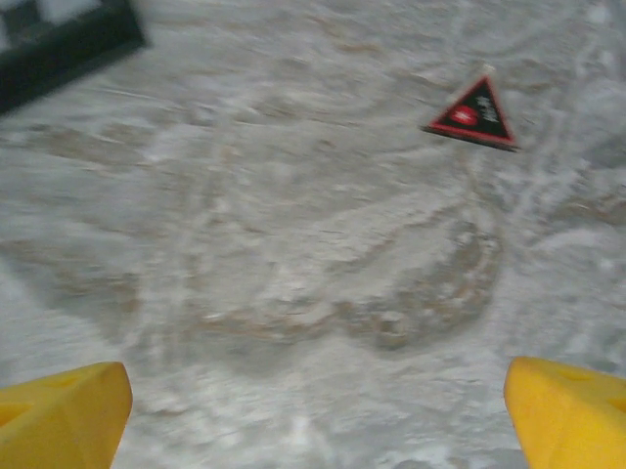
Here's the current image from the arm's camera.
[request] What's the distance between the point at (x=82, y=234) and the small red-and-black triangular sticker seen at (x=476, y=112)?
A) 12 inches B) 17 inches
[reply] A
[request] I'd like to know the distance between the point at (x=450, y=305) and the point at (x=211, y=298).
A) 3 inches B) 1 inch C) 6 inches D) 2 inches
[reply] C
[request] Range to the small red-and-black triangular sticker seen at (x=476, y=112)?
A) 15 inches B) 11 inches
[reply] B
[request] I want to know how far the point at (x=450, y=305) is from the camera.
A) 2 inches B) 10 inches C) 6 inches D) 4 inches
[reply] B
